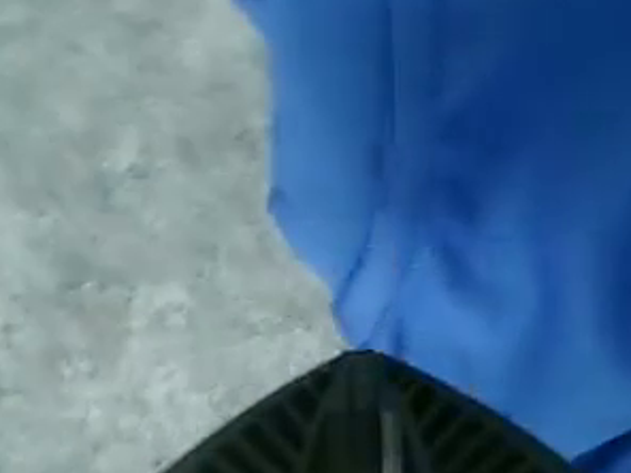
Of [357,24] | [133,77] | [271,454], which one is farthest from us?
[133,77]

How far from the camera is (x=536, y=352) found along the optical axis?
5.93 inches

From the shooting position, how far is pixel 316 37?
0.477 feet

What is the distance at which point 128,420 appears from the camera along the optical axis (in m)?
0.190

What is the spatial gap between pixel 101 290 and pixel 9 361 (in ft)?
0.075

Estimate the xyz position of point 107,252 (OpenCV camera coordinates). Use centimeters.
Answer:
(-3.8, 0.3, 18.2)

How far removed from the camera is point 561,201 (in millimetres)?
150

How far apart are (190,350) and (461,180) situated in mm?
65

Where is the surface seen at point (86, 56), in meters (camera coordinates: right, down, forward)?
(-0.040, -0.032, 0.174)

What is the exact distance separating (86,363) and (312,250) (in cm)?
5.4

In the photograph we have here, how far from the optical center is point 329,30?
0.476 ft

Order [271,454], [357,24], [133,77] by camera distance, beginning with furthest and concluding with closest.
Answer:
[133,77]
[357,24]
[271,454]

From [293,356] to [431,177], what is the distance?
5.1cm

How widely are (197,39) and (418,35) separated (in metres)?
0.045

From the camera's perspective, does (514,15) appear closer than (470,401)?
No

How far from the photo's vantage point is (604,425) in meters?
0.148

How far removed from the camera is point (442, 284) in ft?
0.509

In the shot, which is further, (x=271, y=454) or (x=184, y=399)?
(x=184, y=399)

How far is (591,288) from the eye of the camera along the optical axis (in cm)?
15.0

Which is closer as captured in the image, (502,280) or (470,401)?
(470,401)

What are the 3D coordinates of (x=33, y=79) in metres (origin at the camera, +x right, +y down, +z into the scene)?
(-0.049, -0.028, 0.176)

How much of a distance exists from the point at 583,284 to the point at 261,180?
6.1cm

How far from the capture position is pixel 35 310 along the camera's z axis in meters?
0.186
